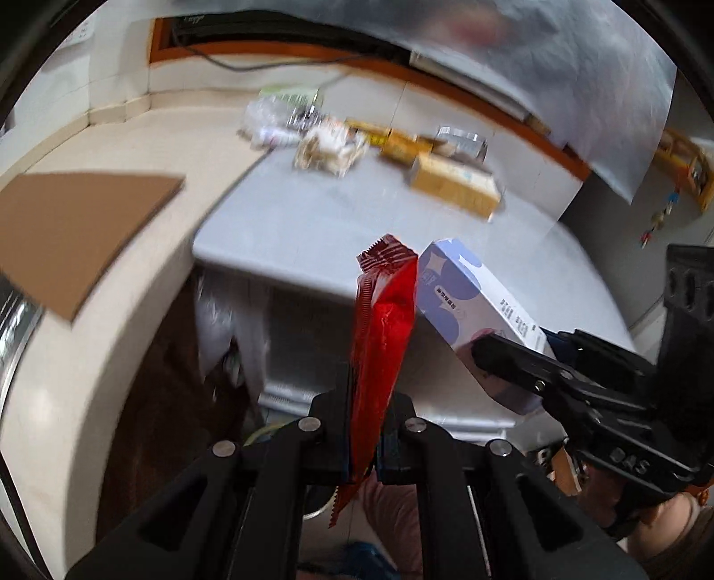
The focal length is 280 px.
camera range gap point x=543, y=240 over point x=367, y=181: 7.6 cm
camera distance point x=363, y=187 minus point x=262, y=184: 4.3 cm
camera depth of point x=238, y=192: 22.4 cm
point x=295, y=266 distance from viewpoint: 18.6 cm
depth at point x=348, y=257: 20.6 cm
